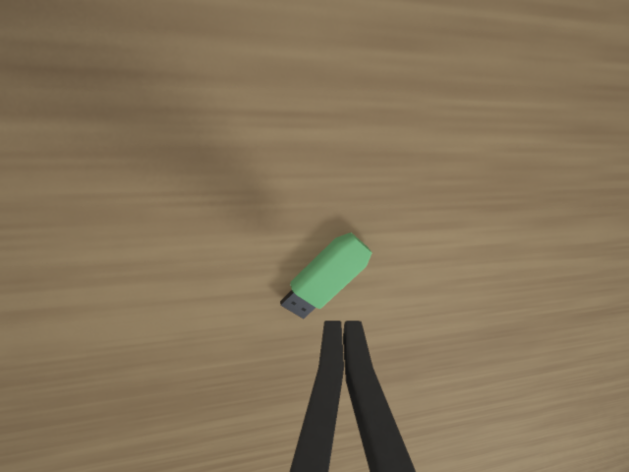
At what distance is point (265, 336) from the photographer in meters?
0.157

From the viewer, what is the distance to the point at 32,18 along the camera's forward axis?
84 millimetres

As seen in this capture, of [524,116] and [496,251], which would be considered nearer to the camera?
[524,116]

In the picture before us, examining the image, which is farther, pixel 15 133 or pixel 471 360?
pixel 471 360

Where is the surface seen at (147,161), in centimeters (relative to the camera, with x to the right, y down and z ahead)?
(-5.4, -2.4, 10.7)

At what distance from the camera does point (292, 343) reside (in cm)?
16.3

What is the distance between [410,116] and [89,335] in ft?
0.498

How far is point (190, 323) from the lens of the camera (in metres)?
0.142

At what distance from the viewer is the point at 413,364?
0.194m

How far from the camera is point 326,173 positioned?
12.4cm

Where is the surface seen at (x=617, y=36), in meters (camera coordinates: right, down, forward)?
(0.114, -0.075, 0.124)

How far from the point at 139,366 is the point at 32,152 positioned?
0.316 ft

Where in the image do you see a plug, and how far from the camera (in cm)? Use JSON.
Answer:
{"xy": [326, 274], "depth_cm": 13.6}

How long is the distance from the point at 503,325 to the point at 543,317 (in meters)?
0.028

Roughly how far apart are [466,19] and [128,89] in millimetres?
109

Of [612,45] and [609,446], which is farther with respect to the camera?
[609,446]

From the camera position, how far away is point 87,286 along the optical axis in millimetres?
123

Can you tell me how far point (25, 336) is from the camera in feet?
0.418
